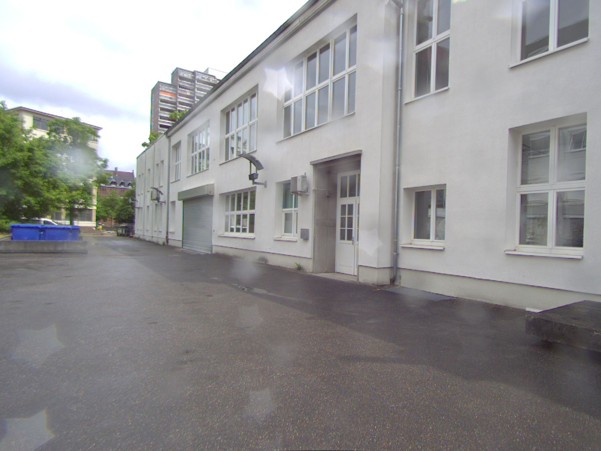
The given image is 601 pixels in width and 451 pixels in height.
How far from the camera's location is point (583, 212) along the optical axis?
601 cm

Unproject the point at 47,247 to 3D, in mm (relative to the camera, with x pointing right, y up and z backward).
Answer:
(-10815, -926, -16597)

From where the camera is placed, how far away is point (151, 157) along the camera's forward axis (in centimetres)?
3464

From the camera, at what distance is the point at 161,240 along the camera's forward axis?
31.1 metres

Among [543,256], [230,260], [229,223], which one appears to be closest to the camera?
[543,256]

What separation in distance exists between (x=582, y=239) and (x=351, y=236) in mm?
6433

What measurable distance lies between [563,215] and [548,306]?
10.5ft

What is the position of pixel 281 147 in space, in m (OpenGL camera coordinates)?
(-0.69, 2.81, -13.98)

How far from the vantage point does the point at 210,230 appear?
2086cm

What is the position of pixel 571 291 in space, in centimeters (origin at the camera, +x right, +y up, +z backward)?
(472, -111, -616)

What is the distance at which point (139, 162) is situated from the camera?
40.9 m

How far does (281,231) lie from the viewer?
14.7 m

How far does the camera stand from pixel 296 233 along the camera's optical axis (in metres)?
13.0

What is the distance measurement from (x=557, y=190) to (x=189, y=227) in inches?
844

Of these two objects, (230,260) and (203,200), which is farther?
(203,200)

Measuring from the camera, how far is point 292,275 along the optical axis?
36.0 feet

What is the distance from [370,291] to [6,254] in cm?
1460

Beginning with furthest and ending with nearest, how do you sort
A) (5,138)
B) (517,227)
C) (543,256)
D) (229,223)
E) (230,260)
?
(5,138) > (229,223) > (230,260) > (517,227) > (543,256)

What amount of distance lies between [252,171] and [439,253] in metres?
8.55

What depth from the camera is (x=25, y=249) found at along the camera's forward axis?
638 inches

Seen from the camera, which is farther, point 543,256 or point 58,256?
point 58,256

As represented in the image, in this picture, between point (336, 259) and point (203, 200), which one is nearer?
point (336, 259)

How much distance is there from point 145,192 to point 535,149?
3596 centimetres
